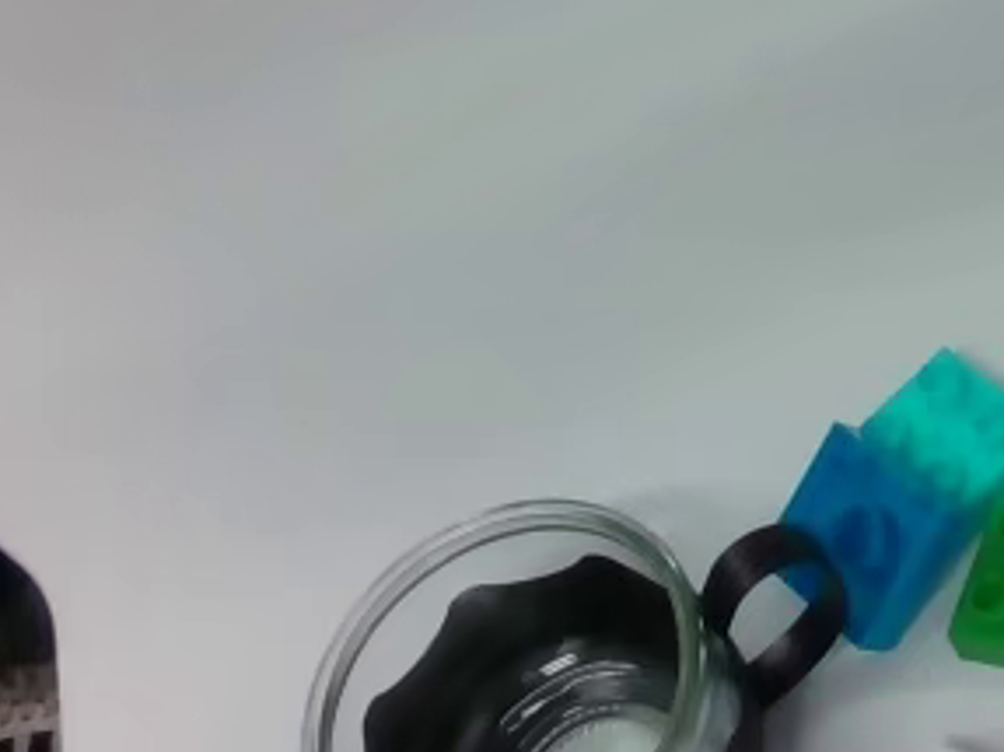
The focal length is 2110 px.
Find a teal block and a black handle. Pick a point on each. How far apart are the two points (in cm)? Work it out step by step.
Teal block: pixel (953, 428), depth ≈ 41.2 cm
Black handle: pixel (767, 550), depth ≈ 37.6 cm
Gap in the image plane ≈ 4.0 cm
Depth gap = 41.2 - 37.6 = 3.6 cm
Total distance = √(gap in the image plane² + depth gap²) = √(4.0² + 3.6²) = 5.4 cm
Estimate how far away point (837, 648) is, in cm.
40.2
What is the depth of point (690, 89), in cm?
50.9
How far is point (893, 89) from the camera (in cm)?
48.6
